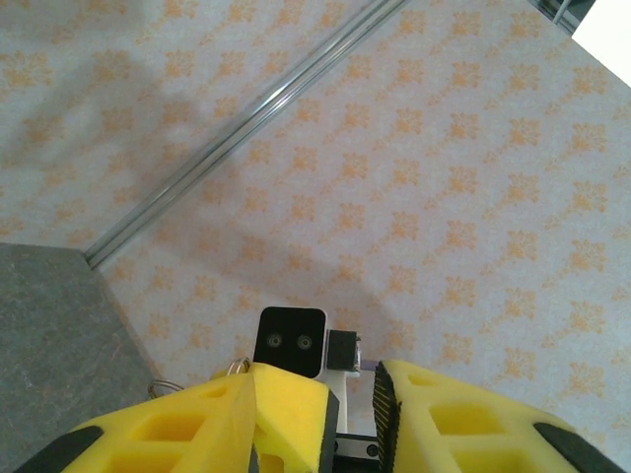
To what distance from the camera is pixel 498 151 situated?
649mm

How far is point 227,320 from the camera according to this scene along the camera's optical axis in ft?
2.417

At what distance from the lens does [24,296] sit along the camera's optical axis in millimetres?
588

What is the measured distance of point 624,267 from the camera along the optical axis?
587 millimetres

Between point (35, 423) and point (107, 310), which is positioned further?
point (107, 310)

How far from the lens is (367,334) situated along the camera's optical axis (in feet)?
2.210

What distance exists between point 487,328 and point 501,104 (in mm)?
377

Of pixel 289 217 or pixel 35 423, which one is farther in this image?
pixel 289 217

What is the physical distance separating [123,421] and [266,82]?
717 mm

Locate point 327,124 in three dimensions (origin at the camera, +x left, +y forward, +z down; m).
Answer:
(-0.032, 0.728, -0.212)

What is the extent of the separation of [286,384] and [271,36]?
2.026ft

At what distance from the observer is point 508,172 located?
64.2cm

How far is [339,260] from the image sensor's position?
69.8cm

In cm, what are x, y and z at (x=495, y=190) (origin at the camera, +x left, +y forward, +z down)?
(-30.9, 64.5, -7.8)

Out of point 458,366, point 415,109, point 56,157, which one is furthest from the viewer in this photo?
point 415,109

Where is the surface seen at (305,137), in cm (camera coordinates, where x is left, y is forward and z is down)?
(1.1, 73.6, -19.0)

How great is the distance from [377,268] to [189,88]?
0.427 m

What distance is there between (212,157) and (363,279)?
0.371 metres

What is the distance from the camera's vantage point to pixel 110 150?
1.998 feet

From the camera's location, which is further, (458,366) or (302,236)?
(302,236)

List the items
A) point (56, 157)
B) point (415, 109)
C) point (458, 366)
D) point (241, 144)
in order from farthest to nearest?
point (241, 144)
point (415, 109)
point (458, 366)
point (56, 157)

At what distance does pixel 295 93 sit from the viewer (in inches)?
29.12

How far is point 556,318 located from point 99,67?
74.7 cm
